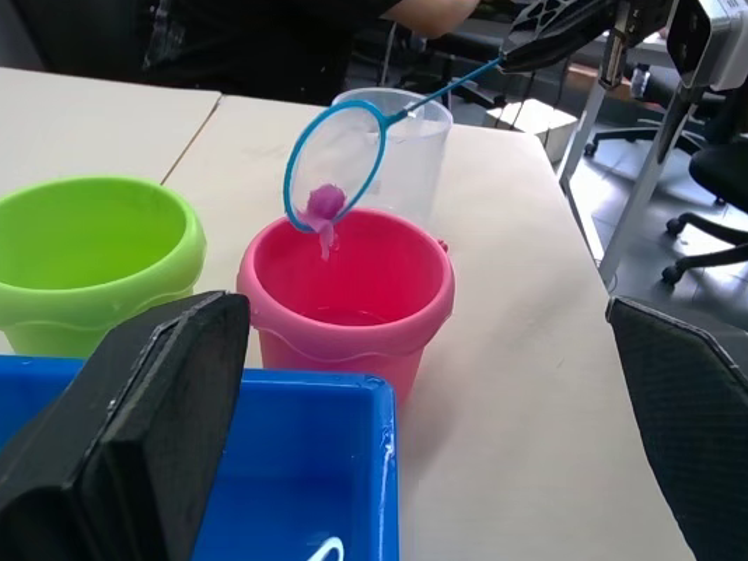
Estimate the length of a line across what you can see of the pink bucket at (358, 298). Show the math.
True span ≈ 10.6 cm
Opposite edges: (240, 268), (444, 320)
Apparent span = sqrt((444 - 240)^2 + (320 - 268)^2) = 211 px
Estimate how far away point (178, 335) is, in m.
0.071
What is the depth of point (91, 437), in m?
0.055
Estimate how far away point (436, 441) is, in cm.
32.2
